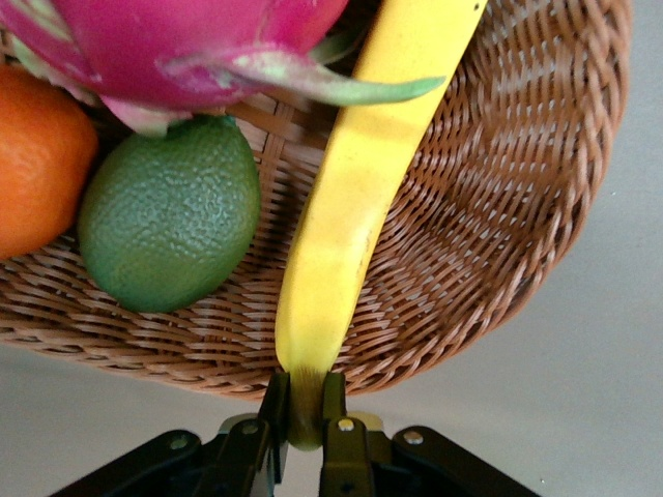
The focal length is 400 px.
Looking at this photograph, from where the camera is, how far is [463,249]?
0.188m

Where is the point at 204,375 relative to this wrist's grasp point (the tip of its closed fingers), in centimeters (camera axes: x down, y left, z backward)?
(-0.4, 4.7, -1.3)

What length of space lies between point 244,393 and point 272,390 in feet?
0.142

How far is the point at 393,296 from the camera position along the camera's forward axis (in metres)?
0.201

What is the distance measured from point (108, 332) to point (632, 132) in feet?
0.964

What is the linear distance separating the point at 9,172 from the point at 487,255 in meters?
0.182

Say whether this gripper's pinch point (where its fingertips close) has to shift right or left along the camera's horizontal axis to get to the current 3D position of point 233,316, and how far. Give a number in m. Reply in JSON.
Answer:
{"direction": "left", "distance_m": 0.039}

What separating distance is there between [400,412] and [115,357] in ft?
0.640

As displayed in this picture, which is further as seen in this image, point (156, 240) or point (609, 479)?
point (609, 479)

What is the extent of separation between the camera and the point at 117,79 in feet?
0.321

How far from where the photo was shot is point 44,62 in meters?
0.118

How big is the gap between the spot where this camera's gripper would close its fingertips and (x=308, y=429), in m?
0.029

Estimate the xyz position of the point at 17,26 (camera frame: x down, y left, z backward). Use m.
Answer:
(-0.051, 0.072, -0.090)

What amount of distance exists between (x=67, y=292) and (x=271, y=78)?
0.485ft

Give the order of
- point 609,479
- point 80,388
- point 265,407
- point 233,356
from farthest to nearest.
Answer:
point 609,479 > point 80,388 > point 233,356 > point 265,407

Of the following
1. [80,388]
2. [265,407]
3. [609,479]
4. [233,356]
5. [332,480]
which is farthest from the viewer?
[609,479]

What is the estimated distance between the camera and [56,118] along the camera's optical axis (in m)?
0.135

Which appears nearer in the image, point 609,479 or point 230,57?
point 230,57

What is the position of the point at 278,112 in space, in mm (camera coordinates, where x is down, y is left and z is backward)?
(-64, 26, -186)

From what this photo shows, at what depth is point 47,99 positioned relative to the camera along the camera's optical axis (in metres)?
0.135

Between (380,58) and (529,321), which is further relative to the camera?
(529,321)

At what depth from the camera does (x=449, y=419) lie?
0.964 feet

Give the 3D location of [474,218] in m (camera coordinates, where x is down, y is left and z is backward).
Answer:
(-0.015, -0.067, -0.189)

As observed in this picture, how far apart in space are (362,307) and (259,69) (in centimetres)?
13.2

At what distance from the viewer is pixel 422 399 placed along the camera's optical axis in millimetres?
283

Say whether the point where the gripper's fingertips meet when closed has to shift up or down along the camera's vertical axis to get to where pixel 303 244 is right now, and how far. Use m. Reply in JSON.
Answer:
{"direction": "up", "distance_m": 0.062}

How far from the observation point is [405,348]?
0.184 meters
